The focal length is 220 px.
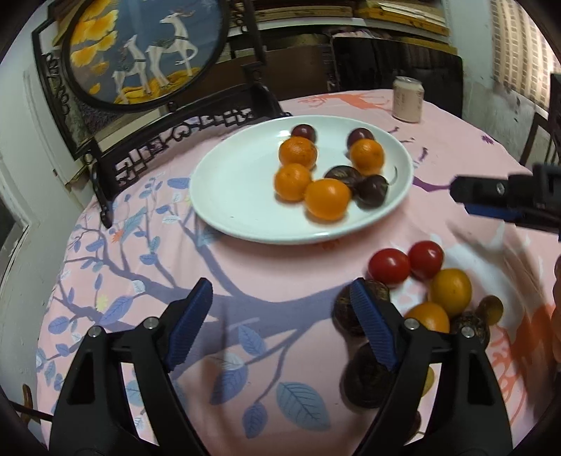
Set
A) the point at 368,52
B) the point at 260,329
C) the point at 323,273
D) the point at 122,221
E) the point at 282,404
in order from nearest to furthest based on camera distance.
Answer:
the point at 282,404
the point at 260,329
the point at 323,273
the point at 122,221
the point at 368,52

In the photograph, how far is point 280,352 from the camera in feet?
0.418

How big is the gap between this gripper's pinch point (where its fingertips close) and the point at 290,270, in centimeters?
4.2

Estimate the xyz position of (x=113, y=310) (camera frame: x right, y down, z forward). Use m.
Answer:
(-0.176, 0.093, 0.162)

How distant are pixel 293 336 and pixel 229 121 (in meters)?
0.395

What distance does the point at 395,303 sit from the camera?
0.135 metres

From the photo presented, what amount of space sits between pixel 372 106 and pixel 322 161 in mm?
289

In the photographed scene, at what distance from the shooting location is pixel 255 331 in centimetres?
14.0

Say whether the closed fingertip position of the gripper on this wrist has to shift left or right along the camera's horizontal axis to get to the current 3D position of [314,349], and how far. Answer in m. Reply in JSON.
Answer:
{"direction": "right", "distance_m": 0.023}

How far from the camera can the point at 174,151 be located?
1.261 feet

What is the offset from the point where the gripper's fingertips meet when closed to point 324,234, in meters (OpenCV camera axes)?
(0.030, -0.026, 0.015)

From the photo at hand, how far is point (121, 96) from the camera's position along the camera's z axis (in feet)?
0.760

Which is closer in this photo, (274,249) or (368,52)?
(274,249)

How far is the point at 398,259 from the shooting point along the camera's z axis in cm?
13.5

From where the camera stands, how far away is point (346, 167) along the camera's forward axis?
0.208 m

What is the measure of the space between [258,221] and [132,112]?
0.290 m

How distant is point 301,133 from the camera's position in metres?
0.267

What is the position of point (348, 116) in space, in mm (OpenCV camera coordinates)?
(136, -212, 380)

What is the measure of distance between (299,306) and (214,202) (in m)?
0.140

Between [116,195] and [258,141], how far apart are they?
28.7 cm

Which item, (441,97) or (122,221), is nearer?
(122,221)

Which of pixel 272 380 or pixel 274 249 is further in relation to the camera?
pixel 274 249

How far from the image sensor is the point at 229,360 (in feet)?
0.413

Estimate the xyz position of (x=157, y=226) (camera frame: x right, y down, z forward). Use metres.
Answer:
(-0.155, 0.005, 0.240)

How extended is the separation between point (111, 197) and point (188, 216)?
0.225m

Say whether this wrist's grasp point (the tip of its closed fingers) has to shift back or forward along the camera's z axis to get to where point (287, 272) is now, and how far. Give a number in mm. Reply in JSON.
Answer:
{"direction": "forward", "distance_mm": 40}

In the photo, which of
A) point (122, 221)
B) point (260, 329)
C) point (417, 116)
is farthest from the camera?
point (417, 116)
